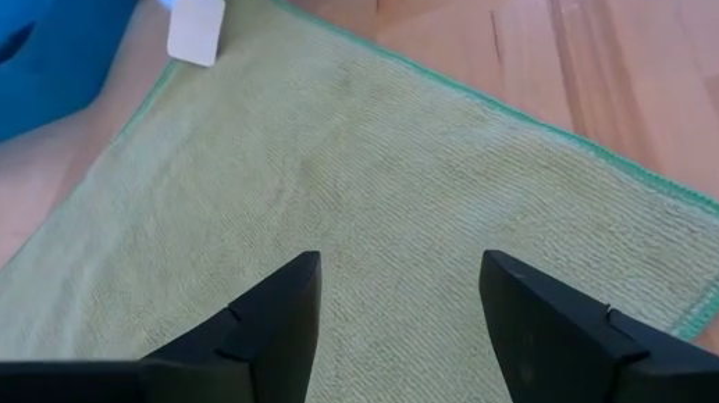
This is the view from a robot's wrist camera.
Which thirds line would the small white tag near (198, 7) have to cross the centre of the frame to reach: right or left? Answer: Right.
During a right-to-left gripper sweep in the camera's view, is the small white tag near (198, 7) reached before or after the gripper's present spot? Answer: After.
